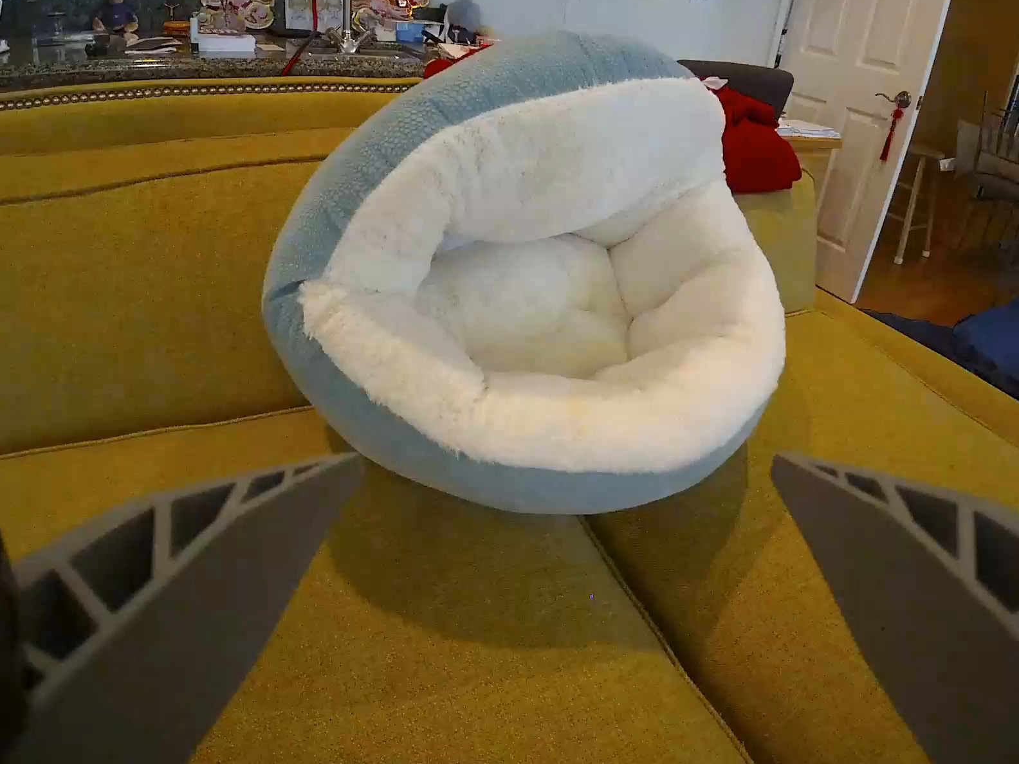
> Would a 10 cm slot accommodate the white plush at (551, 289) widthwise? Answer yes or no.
no
